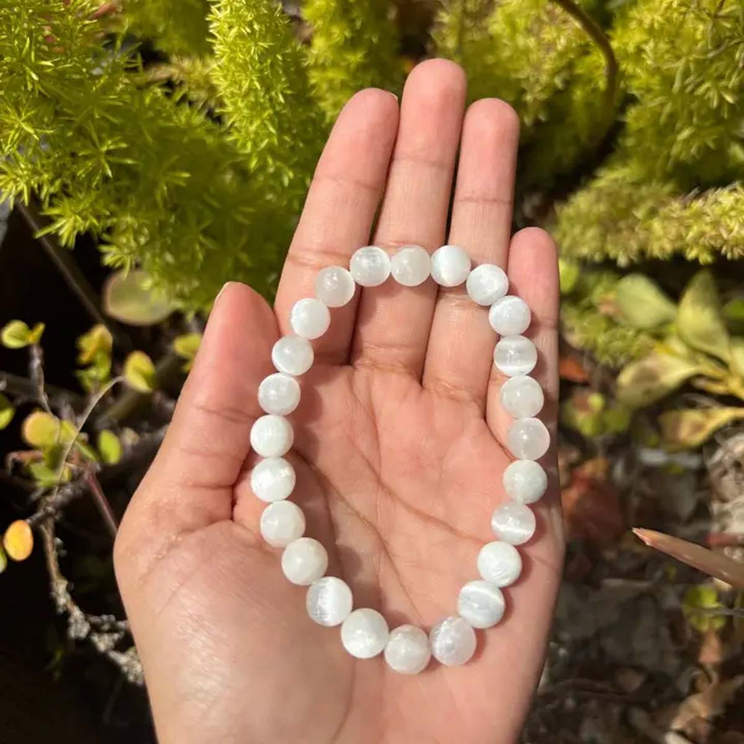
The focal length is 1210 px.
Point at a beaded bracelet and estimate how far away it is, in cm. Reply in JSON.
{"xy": [516, 475], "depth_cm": 23.6}
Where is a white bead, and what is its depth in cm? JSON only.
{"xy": [452, 641], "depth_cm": 22.5}
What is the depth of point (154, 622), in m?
0.215
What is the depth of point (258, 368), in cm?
23.3
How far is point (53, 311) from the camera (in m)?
0.303
